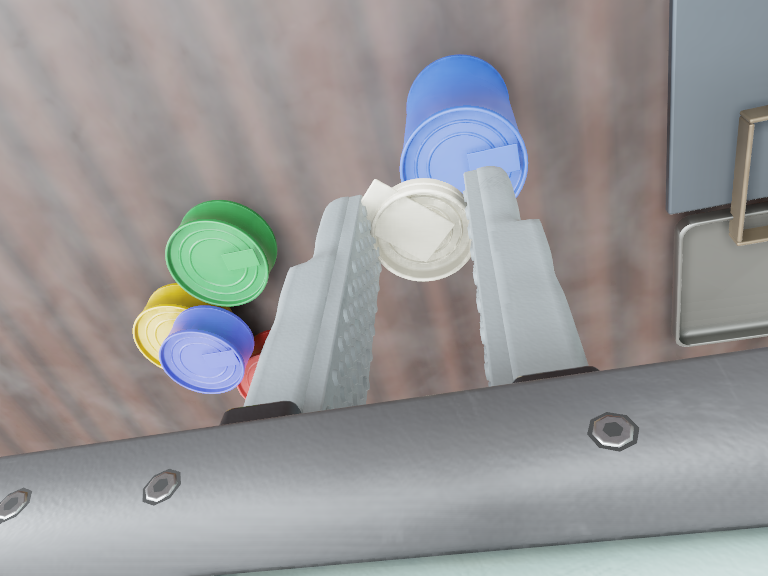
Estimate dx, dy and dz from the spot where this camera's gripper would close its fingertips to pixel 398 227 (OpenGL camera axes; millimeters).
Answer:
(-6, -3, 2)

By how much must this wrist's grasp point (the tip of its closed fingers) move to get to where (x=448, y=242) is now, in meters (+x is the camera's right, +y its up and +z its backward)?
(0.008, -0.007, -0.001)

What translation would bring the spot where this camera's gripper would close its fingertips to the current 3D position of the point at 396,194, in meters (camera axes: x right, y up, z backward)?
(-0.006, 0.004, 0.009)

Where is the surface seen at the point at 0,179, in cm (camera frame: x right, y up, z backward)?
(-26.9, 7.6, -40.4)

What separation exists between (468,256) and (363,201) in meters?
0.03

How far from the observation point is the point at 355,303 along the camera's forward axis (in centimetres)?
12.0

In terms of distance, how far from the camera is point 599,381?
0.06 m

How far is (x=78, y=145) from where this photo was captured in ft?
1.26

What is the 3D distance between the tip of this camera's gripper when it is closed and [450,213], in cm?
0.8

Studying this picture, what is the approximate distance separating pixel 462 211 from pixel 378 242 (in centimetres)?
2.4

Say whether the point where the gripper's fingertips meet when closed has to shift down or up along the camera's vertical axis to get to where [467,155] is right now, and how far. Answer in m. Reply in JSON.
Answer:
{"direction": "up", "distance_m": 0.045}

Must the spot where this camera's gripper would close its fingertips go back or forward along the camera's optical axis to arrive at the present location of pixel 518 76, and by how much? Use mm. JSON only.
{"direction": "forward", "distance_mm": 187}

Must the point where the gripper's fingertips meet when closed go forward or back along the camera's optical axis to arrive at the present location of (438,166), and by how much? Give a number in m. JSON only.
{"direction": "forward", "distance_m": 0.131}

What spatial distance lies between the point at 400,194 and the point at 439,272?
0.086 feet

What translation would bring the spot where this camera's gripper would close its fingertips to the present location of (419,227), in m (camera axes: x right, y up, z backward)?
(0.000, -0.003, 0.002)

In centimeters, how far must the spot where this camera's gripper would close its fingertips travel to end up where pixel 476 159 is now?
13.7

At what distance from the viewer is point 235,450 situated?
0.225 feet

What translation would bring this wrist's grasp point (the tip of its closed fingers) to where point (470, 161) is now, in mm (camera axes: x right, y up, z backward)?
(32, 42, -127)

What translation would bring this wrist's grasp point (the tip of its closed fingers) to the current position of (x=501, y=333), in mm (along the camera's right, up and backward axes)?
(9, -26, 59)

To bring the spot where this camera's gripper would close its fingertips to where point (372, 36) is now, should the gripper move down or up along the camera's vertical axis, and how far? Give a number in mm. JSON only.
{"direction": "up", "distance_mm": 125}
